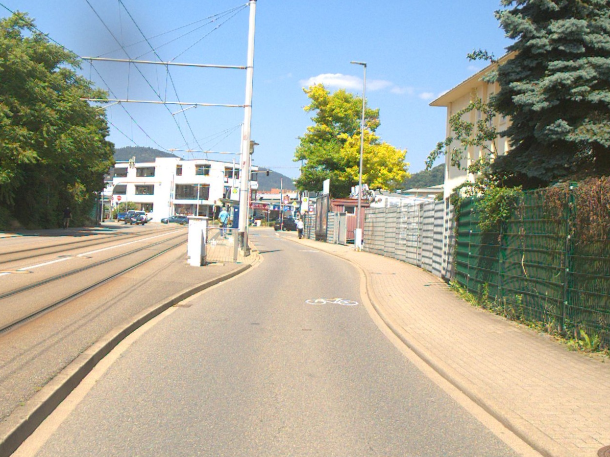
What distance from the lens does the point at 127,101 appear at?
32.6 m

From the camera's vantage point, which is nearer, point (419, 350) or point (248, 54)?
point (419, 350)

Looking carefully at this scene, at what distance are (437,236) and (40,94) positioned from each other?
27.8 meters

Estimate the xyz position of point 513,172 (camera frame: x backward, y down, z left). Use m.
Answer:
(-17.67, -1.18, -4.57)

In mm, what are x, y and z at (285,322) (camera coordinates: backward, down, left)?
(-11713, 1324, 286)

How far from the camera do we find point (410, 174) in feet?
240

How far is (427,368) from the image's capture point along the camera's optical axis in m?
8.36

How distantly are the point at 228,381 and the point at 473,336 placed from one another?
411cm

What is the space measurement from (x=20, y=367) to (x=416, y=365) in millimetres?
3994

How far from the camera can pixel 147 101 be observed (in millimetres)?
32571

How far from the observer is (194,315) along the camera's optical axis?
12.3 meters

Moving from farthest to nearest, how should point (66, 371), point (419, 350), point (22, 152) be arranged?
point (22, 152) → point (419, 350) → point (66, 371)

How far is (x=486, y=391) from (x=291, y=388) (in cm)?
170

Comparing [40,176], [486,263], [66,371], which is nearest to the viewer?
[66,371]

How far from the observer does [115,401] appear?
6.47 m

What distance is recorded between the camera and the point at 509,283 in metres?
12.6

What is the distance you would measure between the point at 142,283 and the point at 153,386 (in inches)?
364

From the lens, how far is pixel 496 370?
8.02 metres

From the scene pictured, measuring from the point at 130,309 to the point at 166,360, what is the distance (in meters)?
3.57

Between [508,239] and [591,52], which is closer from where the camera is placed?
[508,239]

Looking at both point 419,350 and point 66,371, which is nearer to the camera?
point 66,371

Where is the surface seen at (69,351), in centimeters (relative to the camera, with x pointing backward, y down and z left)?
(-791, 119, 238)

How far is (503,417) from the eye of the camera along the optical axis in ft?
20.5
